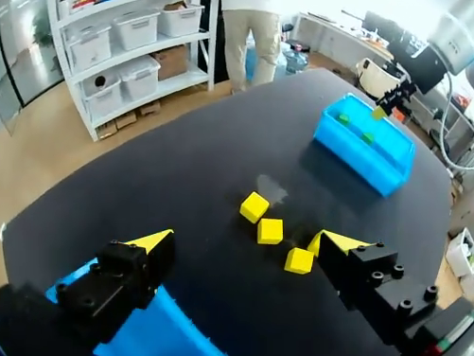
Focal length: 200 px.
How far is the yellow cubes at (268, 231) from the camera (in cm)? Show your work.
Real span: about 3.4 cm
Opposite edges: (257, 231), (282, 231)
Apparent span = 282 - 257 = 25 px
Depth = focal length * real span / apparent span = 200 * 3.4 / 25 = 27.2 cm
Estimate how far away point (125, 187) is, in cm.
29.5
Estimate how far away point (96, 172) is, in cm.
30.0
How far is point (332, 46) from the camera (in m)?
2.52
